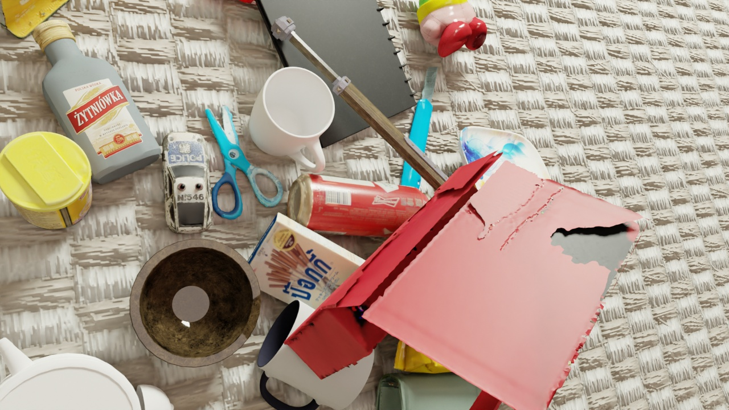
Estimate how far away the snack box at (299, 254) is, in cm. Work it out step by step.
Opposite edges: (257, 244), (336, 288)
Actual size ≈ 10.1 cm
Apparent size = √((336 − 257)² + (288 − 244)²) = 90 px
Focal length ≈ 520 px
Distance = focal length × actual size ÷ apparent size = 520 × 10.1 ÷ 90 = 58.4 cm
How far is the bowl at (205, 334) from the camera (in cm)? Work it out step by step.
Opposite edges: (129, 302), (260, 302)
Actual size ≈ 13.1 cm
Apparent size = 260 − 129 = 131 px
Distance = focal length × actual size ÷ apparent size = 520 × 13.1 ÷ 131 = 52.0 cm
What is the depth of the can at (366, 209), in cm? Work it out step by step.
Opposite edges: (289, 188), (424, 203)
Actual size ≈ 16.2 cm
Apparent size = √((424 − 289)² + (203 − 188)²) = 136 px
Distance = focal length × actual size ÷ apparent size = 520 × 16.2 ÷ 136 = 61.9 cm
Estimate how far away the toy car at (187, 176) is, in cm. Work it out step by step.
Opposite edges: (184, 132), (189, 233)
Actual size ≈ 10.7 cm
Apparent size = √((189 − 184)² + (233 − 132)²) = 101 px
Distance = focal length × actual size ÷ apparent size = 520 × 10.7 ÷ 101 = 55.1 cm
